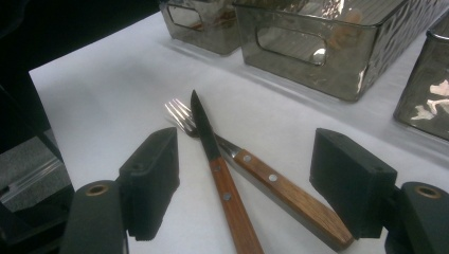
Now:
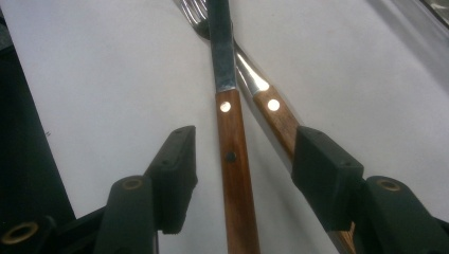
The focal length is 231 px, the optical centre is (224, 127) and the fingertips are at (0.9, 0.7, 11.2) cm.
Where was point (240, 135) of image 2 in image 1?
[230, 182]
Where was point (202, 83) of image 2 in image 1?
[199, 163]
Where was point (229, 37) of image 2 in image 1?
[211, 131]
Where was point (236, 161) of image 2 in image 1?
[231, 197]
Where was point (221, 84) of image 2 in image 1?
[212, 157]
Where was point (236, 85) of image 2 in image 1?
[221, 156]
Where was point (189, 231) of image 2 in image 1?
out of view
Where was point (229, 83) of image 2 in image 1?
[216, 155]
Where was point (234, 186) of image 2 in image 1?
[234, 213]
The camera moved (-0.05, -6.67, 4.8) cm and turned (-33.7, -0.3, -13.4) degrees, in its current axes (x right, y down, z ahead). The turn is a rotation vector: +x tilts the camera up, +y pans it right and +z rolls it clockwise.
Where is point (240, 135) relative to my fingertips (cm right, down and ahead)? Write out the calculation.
Match in image 1: (230, 182)
Lens distortion: small
Corrected for the turn = (230, 182) rotated by (33.7, 0.3, 13.4) degrees = (235, 43)
Shift in y = 43 - 135 = -92 px
Pixels from centre = 43 - 127 = -84 px
Depth = (focal length × move down - pixels from centre × move ahead) / shift = (231 × (-6.67) - (-84) × 4.8) / (-92) = (-1540.77 - (-403.2)) / (-92) = -1137.57 / (-92) = 12.4 cm
Right of the camera = (x - centre x) × depth / focal length = (240 - 224) × 12.4 / 231 = 0.9 cm
Down from the camera = (y - centre y) × depth / focal length = (135 - 127) × 12.4 / 231 = 0.4 cm
From the fingertips = (right, down, depth) - fingertips = (0.9, 0.4, 12.4) - (0.9, 0.7, 11.2) = (0.0, -0.3, 1.2) cm
If I closed now, would that point be between the fingertips? maybe
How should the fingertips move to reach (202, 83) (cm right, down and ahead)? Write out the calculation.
Match in image 1: (199, 163)
Lens distortion: small
Corrected for the turn = (199, 163) rotated by (33.7, 0.3, 13.4) degrees = (207, 14)
Shift in y = 14 - 83 = -69 px
Pixels from centre = 14 - 127 = -113 px
Depth = (focal length × move down - pixels from centre × move ahead) / shift = (231 × (-6.67) - (-113) × 4.8) / (-69) = (-1540.77 - (-542.4)) / (-69) = -998.37 / (-69) = 14.5 cm
Right of the camera = (x - centre x) × depth / focal length = (202 - 224) × 14.5 / 231 = -1.4 cm
Down from the camera = (y - centre y) × depth / focal length = (83 - 127) × 14.5 / 231 = -2.8 cm
From the fingertips = (right, down, depth) - fingertips = (-1.4, -2.8, 14.5) - (0.9, 0.7, 11.2) = (-2.3, -3.5, 3.3) cm
If I closed now, would that point be between the fingertips? no
